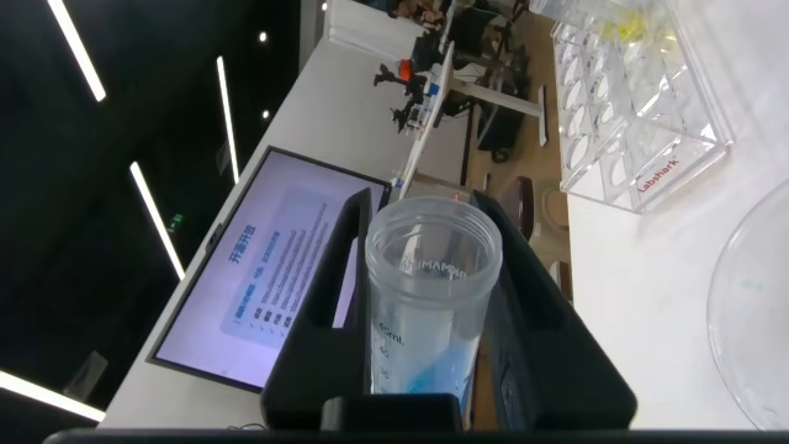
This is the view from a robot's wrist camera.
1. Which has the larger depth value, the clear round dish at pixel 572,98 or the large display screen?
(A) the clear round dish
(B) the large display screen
(B)
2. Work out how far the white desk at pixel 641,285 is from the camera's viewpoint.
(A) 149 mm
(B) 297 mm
(B)
